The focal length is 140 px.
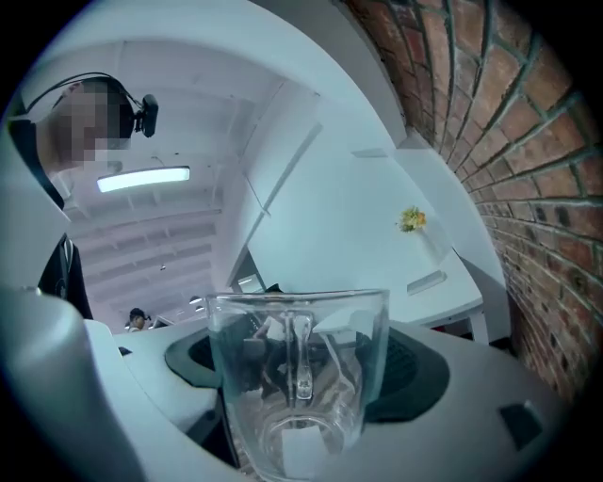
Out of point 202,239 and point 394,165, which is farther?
point 202,239

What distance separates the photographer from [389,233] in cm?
88.9

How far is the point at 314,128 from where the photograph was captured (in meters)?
1.05

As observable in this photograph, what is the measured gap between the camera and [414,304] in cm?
53.1

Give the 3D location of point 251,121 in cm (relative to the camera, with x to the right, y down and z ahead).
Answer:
(-70.6, -164.9, 154.5)

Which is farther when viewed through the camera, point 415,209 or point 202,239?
point 202,239

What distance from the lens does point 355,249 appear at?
3.611 ft

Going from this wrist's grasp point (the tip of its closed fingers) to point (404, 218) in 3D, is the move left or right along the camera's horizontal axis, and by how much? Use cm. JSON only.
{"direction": "right", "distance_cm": 56.7}

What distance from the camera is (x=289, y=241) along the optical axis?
164.4 cm

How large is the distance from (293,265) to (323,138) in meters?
1.35

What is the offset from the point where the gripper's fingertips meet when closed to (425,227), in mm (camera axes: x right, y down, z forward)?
(674, -133, 526)

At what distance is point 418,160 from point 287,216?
1.28m

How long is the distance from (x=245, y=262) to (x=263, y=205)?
1930 mm

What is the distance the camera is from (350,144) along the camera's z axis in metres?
0.81

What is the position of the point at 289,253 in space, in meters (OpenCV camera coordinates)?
(-0.155, 0.140, 1.689)

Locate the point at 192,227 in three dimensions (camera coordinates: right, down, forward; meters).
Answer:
(-2.905, -0.390, 3.209)

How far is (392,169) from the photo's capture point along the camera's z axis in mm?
783

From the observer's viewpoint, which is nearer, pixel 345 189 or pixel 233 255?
pixel 345 189

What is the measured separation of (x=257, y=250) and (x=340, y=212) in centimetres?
158.7

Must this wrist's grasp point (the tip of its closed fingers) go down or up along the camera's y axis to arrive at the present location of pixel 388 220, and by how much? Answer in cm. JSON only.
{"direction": "up", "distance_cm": 19.8}

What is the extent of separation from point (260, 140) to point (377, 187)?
61.19 inches

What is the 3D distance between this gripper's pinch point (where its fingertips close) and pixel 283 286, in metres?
1.95

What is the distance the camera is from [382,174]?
0.84 metres

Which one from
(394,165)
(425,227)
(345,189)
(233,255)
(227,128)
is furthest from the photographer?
(233,255)

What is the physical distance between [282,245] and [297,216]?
45.9 centimetres

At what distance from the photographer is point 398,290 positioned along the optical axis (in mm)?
892

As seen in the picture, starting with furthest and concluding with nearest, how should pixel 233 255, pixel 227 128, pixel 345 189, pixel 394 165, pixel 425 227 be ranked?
pixel 233 255 > pixel 227 128 > pixel 345 189 > pixel 394 165 > pixel 425 227
